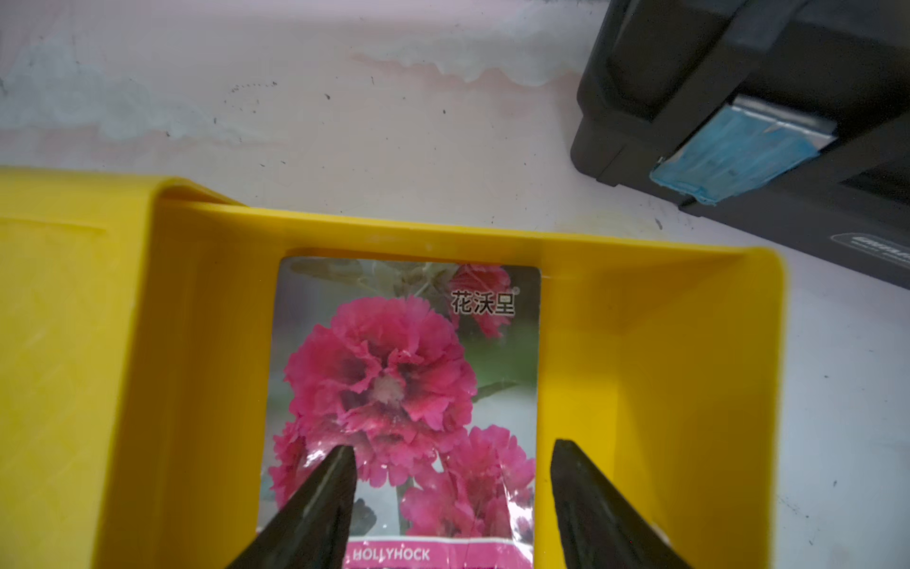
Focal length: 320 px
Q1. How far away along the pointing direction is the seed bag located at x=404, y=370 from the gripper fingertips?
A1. 37 mm.

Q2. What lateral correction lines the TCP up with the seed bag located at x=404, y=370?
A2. 20 mm left.

